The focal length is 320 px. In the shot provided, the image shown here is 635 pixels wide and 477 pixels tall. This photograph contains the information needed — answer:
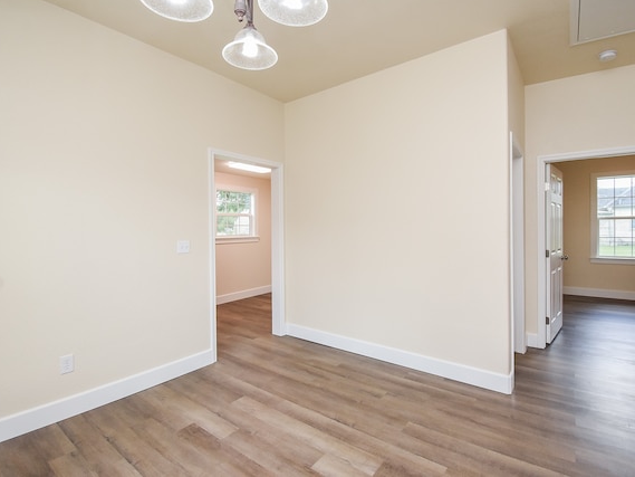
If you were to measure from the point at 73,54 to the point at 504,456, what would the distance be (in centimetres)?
392

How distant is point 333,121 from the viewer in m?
3.66

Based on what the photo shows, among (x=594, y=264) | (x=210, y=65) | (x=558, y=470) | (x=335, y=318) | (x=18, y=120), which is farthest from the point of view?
(x=594, y=264)

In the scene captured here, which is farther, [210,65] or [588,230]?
[588,230]

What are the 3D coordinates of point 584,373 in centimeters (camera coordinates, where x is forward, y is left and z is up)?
(296, -241, -122)

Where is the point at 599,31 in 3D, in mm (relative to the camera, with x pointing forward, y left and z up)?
(2542, -2195, 1607)

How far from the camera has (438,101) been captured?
2923 mm

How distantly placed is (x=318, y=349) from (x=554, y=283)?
2.86 meters

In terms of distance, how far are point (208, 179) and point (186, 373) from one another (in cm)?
187

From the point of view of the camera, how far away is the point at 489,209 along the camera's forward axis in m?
2.69

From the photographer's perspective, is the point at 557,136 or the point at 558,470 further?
the point at 557,136

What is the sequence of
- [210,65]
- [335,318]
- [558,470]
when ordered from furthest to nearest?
[335,318], [210,65], [558,470]

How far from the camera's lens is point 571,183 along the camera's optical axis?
627 centimetres

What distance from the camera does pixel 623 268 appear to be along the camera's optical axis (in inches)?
230

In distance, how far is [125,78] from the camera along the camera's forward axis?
2.62 metres

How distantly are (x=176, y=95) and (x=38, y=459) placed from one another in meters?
2.84

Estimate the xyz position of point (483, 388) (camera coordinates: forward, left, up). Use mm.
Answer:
(2704, -1378, -1242)

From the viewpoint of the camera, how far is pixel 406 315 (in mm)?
3161

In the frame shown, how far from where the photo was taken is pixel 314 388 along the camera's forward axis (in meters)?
2.75

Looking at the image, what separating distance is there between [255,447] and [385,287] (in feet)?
6.13

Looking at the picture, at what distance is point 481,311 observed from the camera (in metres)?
2.74

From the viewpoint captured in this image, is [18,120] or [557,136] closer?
[18,120]

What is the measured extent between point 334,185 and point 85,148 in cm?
231
